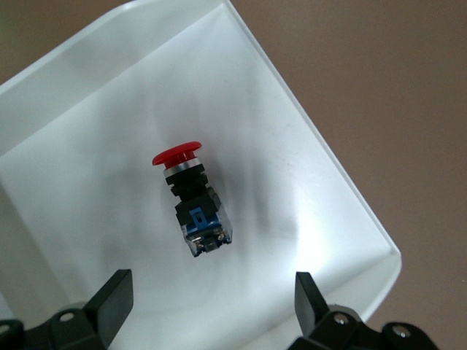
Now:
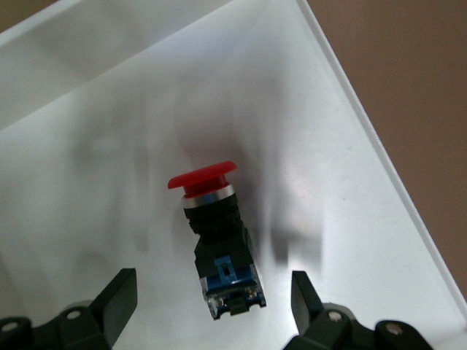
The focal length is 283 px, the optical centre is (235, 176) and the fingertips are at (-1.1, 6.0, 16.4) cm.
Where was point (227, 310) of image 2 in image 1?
[204, 250]
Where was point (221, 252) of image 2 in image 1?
[194, 205]
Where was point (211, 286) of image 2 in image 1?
[190, 231]
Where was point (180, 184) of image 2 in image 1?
[161, 161]
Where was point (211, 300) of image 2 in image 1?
[191, 242]
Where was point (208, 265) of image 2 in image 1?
[186, 215]
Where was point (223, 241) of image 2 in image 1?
[195, 198]
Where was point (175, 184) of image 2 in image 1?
[157, 161]
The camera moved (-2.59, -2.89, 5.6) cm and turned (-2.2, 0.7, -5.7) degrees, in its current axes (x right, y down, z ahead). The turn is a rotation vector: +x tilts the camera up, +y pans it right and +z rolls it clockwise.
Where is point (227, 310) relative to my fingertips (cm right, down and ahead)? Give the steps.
Match in image 1: (204, 250)
Lens distortion: small
Without the rotation = (204, 250) rotated by (2.2, -0.7, 5.7) degrees = (194, 235)
Disparity in y = 235 − 310 = -75 px
Pixels from centre = 235 − 176 = 59 px
Depth = (focal length × move down − pixels from centre × move ahead) ÷ disparity = (283 × (-2.89) − 59 × 5.6) ÷ (-75) = (-817.87 − 330.4) ÷ (-75) = -1148.27 ÷ (-75) = 15.3 cm
Right of the camera = (x − centre x) × depth ÷ focal length = (227 − 235) × 15.3 ÷ 283 = -0.4 cm
Down from the camera = (y − centre y) × depth ÷ focal length = (310 − 176) × 15.3 ÷ 283 = 7.2 cm
From the fingertips = (right, down, depth) − fingertips = (-0.4, 7.2, 15.3) − (-1.1, 6.0, 16.4) = (0.7, 1.2, -1.1) cm
Would closing now pinch that exact spot? maybe
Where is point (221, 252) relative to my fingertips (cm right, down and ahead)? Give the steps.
Match in image 1: (194, 205)
Lens distortion: small
Without the rotation = (194, 205) rotated by (2.2, -0.7, 5.7) degrees = (188, 190)
Disparity in y = 190 − 252 = -62 px
Pixels from centre = 190 − 176 = 14 px
Depth = (focal length × move down − pixels from centre × move ahead) ÷ disparity = (283 × (-2.89) − 14 × 5.6) ÷ (-62) = (-817.87 − 78.4) ÷ (-62) = -896.27 ÷ (-62) = 14.5 cm
Right of the camera = (x − centre x) × depth ÷ focal length = (221 − 235) × 14.5 ÷ 283 = -0.7 cm
Down from the camera = (y − centre y) × depth ÷ focal length = (252 − 176) × 14.5 ÷ 283 = 3.9 cm
From the fingertips = (right, down, depth) − fingertips = (-0.7, 3.9, 14.5) − (-1.1, 6.0, 16.4) = (0.4, -2.1, -1.9) cm
Would closing now pinch that exact spot? no
